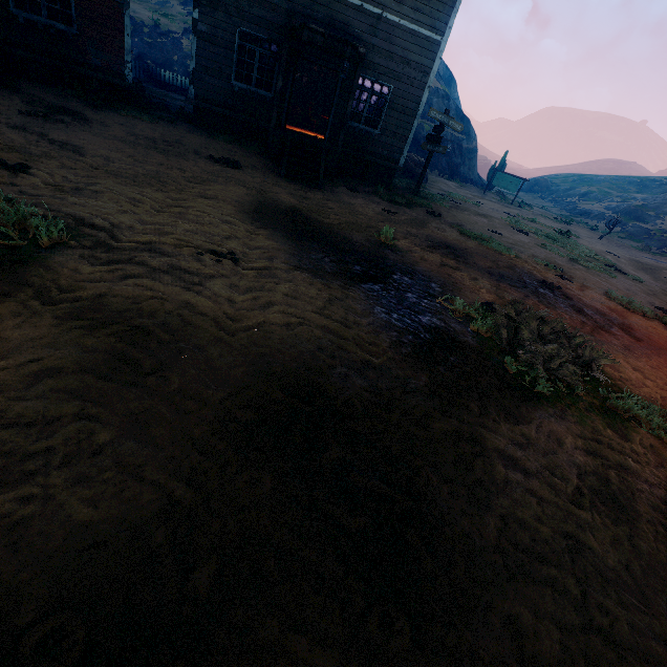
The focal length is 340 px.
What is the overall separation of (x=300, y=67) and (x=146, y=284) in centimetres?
1838

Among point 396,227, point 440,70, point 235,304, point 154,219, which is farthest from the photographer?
point 440,70

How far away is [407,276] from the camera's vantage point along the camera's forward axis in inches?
229

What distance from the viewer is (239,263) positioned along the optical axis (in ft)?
14.0

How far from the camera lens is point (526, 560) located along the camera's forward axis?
2126mm

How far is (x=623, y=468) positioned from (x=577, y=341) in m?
1.86

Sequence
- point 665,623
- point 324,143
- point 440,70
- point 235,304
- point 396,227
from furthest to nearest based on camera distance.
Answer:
point 440,70 → point 324,143 → point 396,227 → point 235,304 → point 665,623

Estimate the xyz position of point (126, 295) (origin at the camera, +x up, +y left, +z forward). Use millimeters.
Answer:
(348, 1876, 3033)

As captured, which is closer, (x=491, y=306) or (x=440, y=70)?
(x=491, y=306)

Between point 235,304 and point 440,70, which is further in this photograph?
point 440,70

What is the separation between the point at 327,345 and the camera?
328cm

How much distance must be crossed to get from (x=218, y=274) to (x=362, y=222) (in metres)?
5.10

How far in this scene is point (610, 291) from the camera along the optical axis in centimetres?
977

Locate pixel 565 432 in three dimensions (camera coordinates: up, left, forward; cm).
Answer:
(-98, -230, 332)

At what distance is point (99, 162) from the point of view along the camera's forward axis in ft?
20.3

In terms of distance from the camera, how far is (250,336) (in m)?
3.09

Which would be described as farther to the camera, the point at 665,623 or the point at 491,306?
the point at 491,306

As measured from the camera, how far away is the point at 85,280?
3.06 meters

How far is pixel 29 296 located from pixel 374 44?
13294 millimetres

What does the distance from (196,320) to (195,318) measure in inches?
1.1

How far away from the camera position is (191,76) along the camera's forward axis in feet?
36.6

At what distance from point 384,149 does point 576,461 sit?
515 inches

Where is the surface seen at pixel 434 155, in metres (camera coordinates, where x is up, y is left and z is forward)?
(15.69, -8.92, 29.60)
